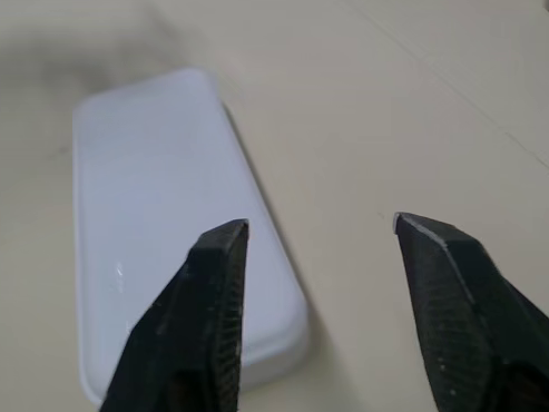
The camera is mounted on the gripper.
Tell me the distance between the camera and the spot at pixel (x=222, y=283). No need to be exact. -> 0.07 m.
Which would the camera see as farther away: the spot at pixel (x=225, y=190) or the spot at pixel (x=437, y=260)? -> The spot at pixel (x=225, y=190).
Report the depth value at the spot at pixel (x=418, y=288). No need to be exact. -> 0.09 m.
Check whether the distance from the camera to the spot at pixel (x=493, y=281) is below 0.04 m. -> Nope.
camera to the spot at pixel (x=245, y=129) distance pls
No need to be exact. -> 0.29 m.
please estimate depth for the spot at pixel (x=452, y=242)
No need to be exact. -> 0.08 m.
